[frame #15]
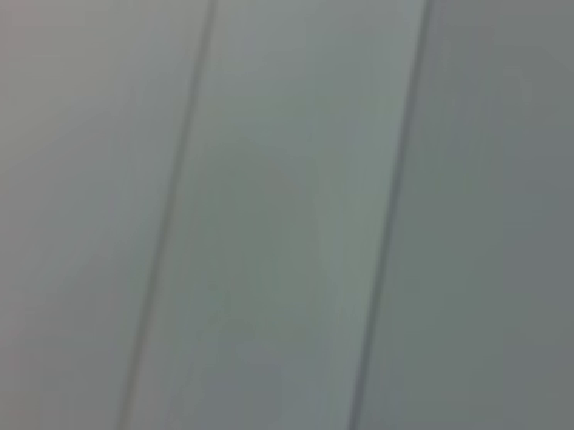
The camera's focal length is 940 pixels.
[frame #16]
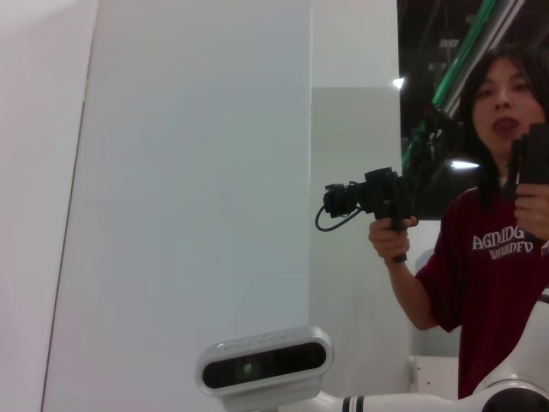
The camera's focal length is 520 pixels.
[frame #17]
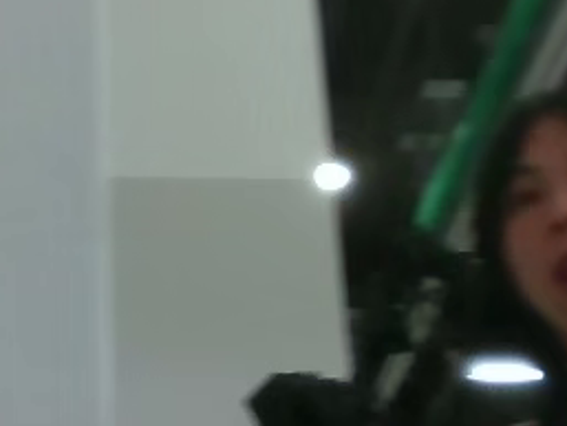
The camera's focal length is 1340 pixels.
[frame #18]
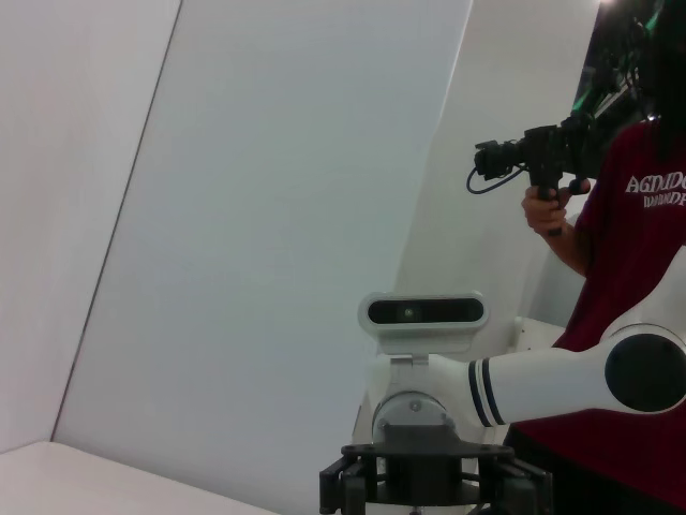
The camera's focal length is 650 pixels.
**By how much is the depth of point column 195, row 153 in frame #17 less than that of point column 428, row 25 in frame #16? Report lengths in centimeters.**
281.7

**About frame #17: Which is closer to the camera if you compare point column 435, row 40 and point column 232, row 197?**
point column 232, row 197

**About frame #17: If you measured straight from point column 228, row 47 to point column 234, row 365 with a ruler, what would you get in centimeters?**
61.5

